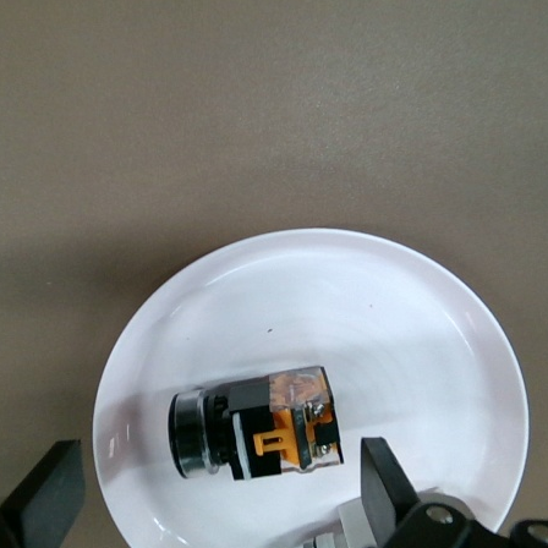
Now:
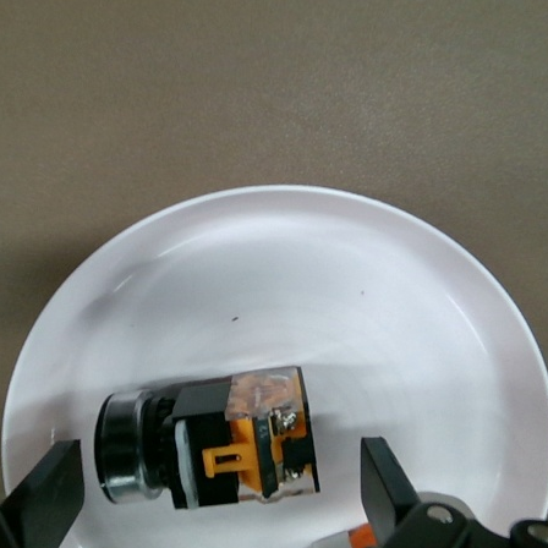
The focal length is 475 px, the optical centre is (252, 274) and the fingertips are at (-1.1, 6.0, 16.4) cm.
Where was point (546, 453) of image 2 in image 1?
[520, 428]
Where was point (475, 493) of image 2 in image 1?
[466, 462]
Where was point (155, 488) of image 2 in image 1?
[216, 465]
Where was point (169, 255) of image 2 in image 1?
[215, 283]
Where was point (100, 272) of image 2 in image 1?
[163, 300]
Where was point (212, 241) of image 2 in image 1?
[249, 271]
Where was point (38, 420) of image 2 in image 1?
[116, 417]
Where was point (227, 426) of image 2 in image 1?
[271, 416]
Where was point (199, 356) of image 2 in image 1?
[242, 360]
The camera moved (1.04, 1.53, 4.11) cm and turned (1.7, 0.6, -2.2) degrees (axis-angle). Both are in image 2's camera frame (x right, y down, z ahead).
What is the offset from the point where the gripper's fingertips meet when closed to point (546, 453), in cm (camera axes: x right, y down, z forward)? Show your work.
In image 1: (520, 428)
Lens distortion: small
Corrected for the turn = (520, 428) rotated by (-1.7, -0.6, 2.2) degrees = (510, 453)
Disparity in x = 510 - 546 = -36 px
Pixels from centre = 510 - 252 = 258 px
Depth = (focal length * move right - pixels from centre * move ahead) / disparity = (475 * 1.04 - 258 * 4.11) / (-36) = (494 - 1060.38) / (-36) = -566.38 / (-36) = 15.7 cm
Right of the camera = (x - centre x) * depth / focal length = (546 - 252) * 15.7 / 475 = 9.7 cm
Down from the camera = (y - centre y) * depth / focal length = (453 - 274) * 15.7 / 475 = 5.9 cm
Offset = (right, down, depth) - fingertips = (9.7, 5.9, 15.7) - (-1.1, 6.0, 16.4) = (10.8, -0.1, -0.7) cm
Between the fingers? no
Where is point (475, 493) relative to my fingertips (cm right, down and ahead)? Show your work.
In image 1: (466, 462)
Lens distortion: small
Corrected for the turn = (466, 462) rotated by (-1.7, -0.6, 2.2) degrees = (455, 486)
Disparity in x = 455 - 475 = -20 px
Pixels from centre = 455 - 252 = 203 px
Depth = (focal length * move right - pixels from centre * move ahead) / disparity = (475 * 1.04 - 203 * 4.11) / (-20) = (494 - 834.33) / (-20) = -340.33 / (-20) = 17.0 cm
Right of the camera = (x - centre x) * depth / focal length = (475 - 252) * 17.0 / 475 = 8.0 cm
Down from the camera = (y - centre y) * depth / focal length = (493 - 274) * 17.0 / 475 = 7.8 cm
Offset = (right, down, depth) - fingertips = (8.0, 7.8, 17.0) - (-1.1, 6.0, 16.4) = (9.1, 1.8, 0.6) cm
Between the fingers? no
